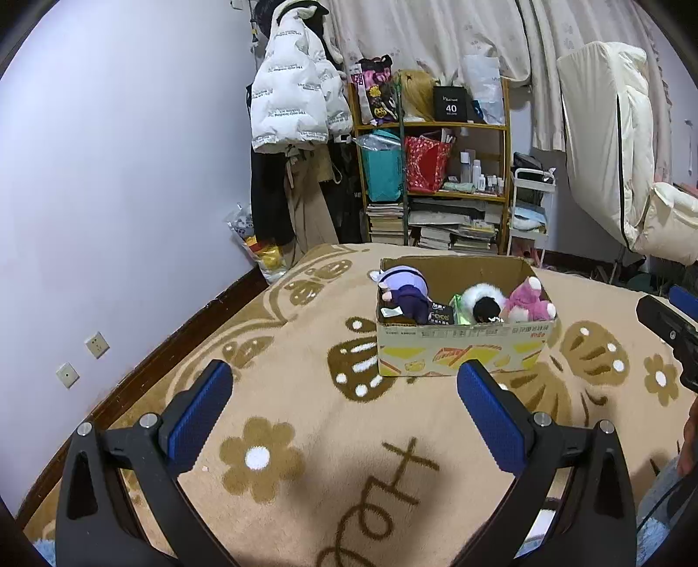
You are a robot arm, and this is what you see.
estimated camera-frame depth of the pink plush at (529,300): 11 in
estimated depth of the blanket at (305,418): 13 in
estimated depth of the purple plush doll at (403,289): 12 in
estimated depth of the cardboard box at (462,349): 12 in
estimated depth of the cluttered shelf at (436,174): 42 in
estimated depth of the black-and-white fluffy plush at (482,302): 12 in
